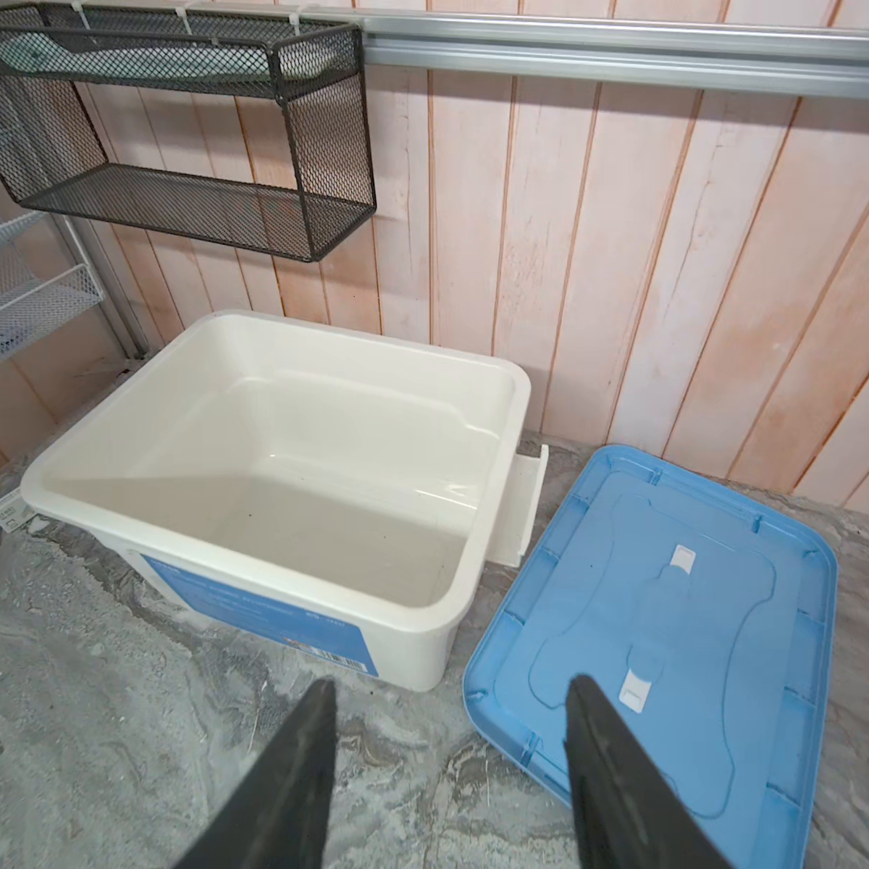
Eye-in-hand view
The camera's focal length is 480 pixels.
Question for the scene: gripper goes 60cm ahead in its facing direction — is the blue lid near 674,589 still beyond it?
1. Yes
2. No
2
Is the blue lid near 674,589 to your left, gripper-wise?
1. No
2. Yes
1
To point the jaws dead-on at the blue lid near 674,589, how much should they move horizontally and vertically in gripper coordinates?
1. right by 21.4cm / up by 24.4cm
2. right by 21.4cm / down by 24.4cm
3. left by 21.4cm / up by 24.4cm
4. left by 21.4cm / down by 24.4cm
2
